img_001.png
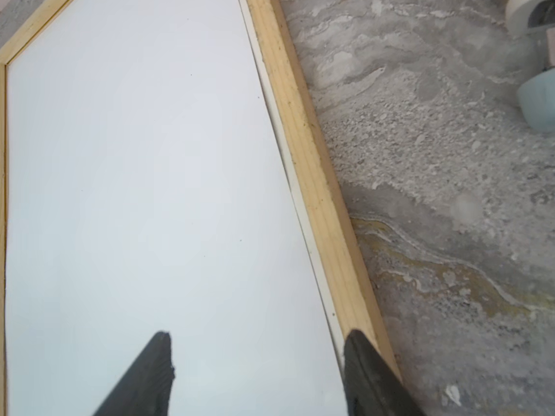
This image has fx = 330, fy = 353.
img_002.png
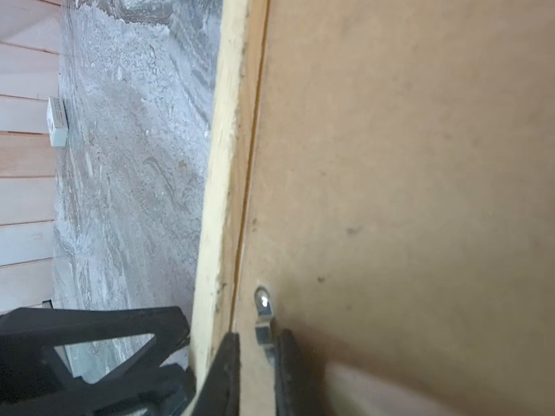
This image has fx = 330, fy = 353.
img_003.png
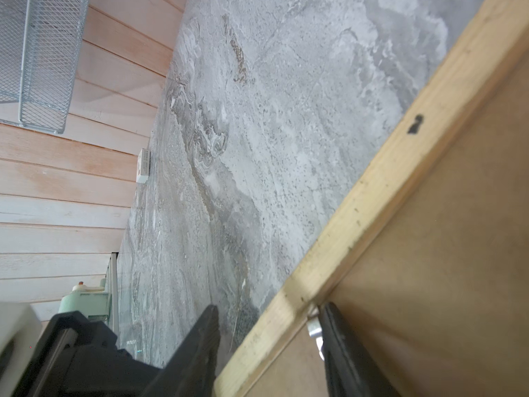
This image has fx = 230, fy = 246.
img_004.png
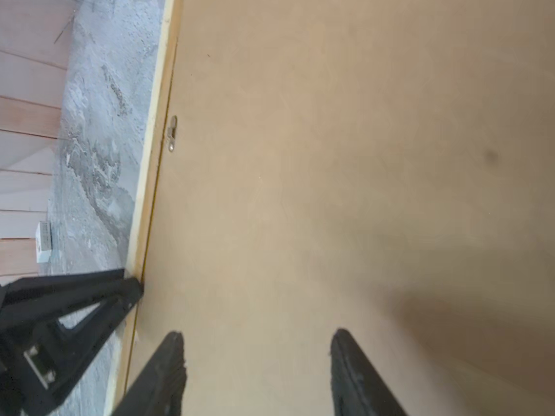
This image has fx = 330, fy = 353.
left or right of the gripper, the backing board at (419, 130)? right
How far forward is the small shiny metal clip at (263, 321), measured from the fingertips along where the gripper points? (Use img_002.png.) 0.4 in
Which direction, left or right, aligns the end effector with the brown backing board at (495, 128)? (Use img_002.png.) right
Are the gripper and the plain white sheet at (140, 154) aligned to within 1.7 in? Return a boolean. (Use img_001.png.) false
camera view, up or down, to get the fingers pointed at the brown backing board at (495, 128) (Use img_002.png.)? up
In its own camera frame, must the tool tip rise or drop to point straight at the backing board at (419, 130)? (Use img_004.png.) up
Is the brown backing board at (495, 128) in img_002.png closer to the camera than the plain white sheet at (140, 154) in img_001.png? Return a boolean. true
